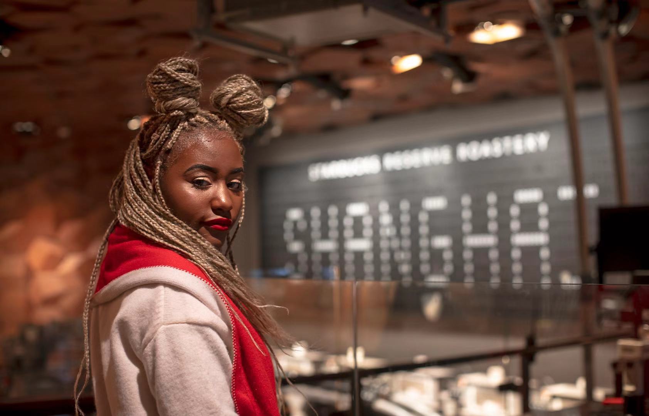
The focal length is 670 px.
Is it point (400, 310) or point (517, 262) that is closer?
point (400, 310)

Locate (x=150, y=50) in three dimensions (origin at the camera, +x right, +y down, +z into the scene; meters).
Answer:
(-1.22, -1.10, 4.71)

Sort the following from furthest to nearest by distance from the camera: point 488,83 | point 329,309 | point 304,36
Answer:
1. point 488,83
2. point 304,36
3. point 329,309

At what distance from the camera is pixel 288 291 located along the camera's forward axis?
2357mm

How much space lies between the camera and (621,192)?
376cm

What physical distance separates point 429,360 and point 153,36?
109 inches

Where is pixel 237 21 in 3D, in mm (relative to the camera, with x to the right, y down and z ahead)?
(-363, -779, 2811)

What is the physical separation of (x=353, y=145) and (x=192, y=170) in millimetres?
6537

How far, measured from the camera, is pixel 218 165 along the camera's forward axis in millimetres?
1256

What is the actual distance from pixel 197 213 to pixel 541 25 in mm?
3577

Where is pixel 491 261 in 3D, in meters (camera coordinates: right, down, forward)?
(1.62, 0.52, 6.50)

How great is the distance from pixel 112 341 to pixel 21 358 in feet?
14.3

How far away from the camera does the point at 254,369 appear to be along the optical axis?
1137mm

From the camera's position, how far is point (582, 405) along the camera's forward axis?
198cm

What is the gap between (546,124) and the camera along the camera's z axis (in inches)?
246

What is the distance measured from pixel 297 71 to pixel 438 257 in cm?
260

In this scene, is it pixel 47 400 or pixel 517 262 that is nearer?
pixel 47 400

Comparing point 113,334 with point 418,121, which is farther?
point 418,121

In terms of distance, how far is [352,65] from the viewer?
5.24 m

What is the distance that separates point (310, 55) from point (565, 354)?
3.30 meters

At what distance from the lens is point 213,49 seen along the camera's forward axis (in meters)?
4.64

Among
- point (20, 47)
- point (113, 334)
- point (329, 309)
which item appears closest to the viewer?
point (113, 334)

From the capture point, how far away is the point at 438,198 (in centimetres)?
696
